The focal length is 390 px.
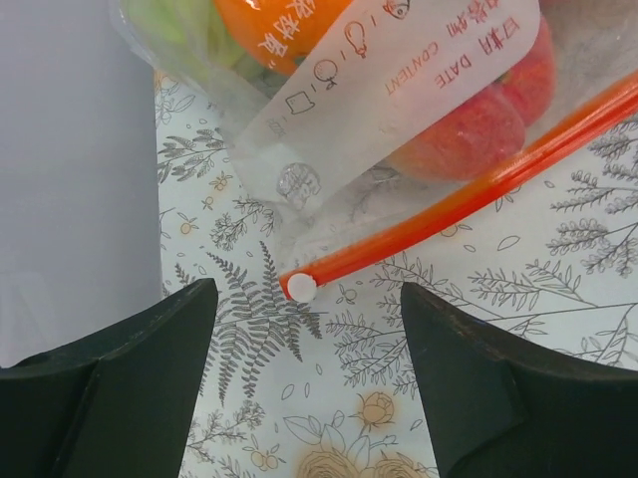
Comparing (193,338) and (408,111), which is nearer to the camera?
(193,338)

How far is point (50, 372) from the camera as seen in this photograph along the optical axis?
0.202 feet

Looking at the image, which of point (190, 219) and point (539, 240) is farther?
point (190, 219)

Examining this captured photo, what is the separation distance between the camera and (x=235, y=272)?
25.9 centimetres

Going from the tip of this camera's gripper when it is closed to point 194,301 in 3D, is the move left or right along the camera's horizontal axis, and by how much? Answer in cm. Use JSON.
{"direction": "left", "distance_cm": 3.6}

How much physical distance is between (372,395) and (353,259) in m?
0.086

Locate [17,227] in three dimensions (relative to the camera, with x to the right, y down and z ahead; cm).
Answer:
(-18.0, -0.9, 23.7)

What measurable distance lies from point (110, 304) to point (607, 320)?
0.305m

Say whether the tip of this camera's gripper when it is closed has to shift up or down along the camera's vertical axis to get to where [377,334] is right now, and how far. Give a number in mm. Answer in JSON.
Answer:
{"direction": "down", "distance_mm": 33}

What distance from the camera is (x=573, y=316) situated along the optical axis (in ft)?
0.597

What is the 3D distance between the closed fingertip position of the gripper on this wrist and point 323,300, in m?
0.086

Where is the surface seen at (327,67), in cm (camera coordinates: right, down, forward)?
(0.6, -6.5, 14.5)

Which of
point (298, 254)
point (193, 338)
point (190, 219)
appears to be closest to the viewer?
point (193, 338)

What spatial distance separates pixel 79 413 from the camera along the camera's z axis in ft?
0.207

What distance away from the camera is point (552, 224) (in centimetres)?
18.7

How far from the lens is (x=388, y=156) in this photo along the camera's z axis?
0.168 m

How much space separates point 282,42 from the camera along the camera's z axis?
13.8 centimetres

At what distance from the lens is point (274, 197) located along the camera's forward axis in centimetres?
18.6

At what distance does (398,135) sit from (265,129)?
0.185 feet

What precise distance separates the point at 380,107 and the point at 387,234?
2.17 inches

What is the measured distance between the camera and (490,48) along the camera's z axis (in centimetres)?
12.4

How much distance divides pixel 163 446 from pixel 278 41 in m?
0.132

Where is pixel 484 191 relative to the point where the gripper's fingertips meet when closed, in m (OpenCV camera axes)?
(0.069, -0.038, 0.001)

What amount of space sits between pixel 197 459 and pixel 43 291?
151 millimetres

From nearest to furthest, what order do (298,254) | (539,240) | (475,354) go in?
1. (475,354)
2. (539,240)
3. (298,254)

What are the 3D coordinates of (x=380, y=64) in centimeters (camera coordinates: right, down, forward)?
(2.5, -6.5, 14.3)

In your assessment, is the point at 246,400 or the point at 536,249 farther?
the point at 246,400
